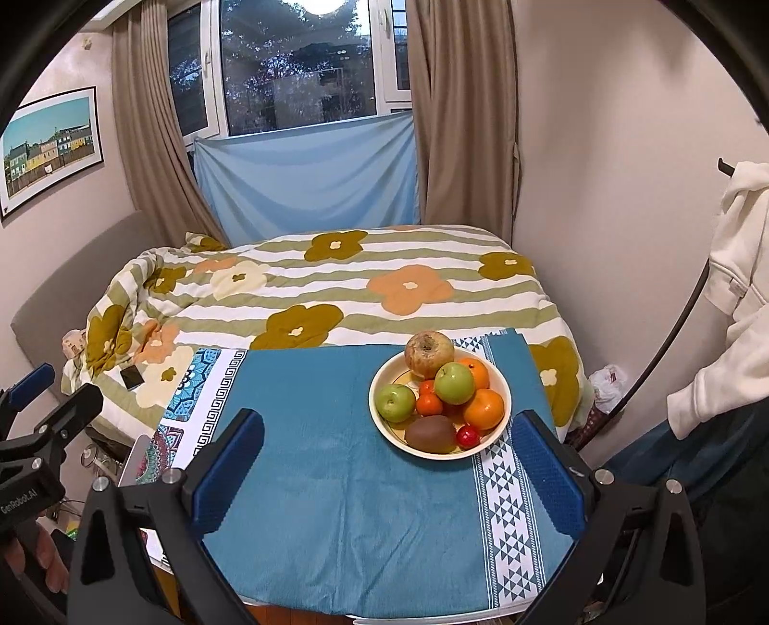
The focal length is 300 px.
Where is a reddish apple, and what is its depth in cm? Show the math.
Pixel: (429, 354)
Opposite edges: (409, 368), (447, 337)
Size in pixels = √((447 - 409)² + (368 - 337)²) = 49 px
Physical size ≈ 7.0 cm
Distance from the camera = focal length · physical size / size in pixels = 300 · 7.0 / 49 = 42.9 cm
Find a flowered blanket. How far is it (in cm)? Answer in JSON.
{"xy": [337, 289], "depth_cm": 100.6}
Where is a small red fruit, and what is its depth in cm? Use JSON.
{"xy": [467, 436], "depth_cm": 34.1}
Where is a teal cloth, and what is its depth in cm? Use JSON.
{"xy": [346, 481], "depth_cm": 33.8}
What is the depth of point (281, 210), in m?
1.536
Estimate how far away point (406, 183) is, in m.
1.498
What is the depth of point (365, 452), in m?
0.370
